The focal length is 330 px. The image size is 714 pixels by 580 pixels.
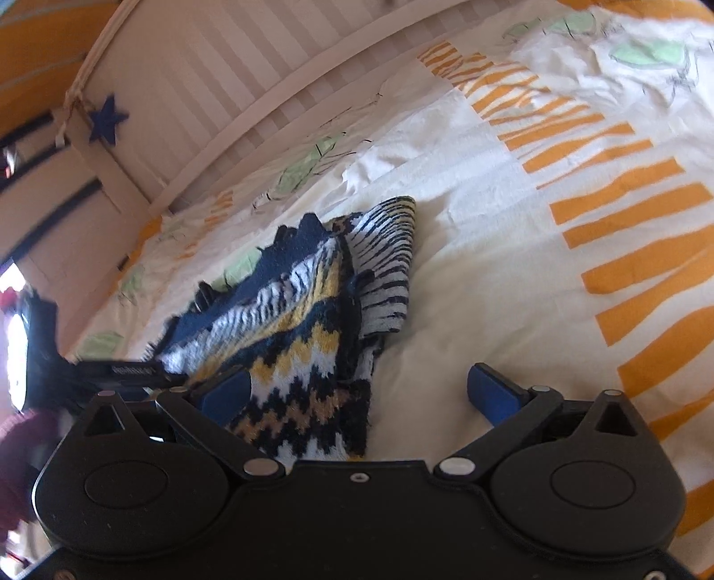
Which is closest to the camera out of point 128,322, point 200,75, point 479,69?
point 479,69

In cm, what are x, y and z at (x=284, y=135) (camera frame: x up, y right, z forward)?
(52.5, -25.9, 100.8)

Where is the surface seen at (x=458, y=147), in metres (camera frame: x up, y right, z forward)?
(0.134, 0.090, 0.280)

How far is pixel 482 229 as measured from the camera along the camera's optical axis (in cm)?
18.4

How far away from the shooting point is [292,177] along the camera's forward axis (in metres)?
0.736

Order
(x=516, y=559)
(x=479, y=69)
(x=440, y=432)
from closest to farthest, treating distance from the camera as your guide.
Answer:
1. (x=516, y=559)
2. (x=440, y=432)
3. (x=479, y=69)

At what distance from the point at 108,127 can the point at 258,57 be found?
2.492 feet

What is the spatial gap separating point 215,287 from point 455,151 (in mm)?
339

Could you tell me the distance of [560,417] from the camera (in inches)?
2.84

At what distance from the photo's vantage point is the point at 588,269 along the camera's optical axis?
0.389 feet

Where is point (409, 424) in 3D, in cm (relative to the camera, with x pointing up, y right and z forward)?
(-5.3, 1.9, 12.5)

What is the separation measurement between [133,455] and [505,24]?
0.942 m

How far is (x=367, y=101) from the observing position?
85.0cm

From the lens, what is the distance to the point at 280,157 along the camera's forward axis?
3.188 ft

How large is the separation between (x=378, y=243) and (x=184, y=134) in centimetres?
123.9

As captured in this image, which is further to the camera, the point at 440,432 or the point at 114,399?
the point at 440,432

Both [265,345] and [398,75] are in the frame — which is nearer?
[265,345]

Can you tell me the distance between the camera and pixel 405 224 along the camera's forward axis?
0.221m

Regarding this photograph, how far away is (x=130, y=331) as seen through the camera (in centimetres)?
73.3

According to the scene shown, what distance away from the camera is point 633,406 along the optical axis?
0.202 feet

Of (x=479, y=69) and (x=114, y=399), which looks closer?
(x=114, y=399)

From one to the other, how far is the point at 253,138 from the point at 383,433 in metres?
1.183

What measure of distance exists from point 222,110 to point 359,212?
1039 mm
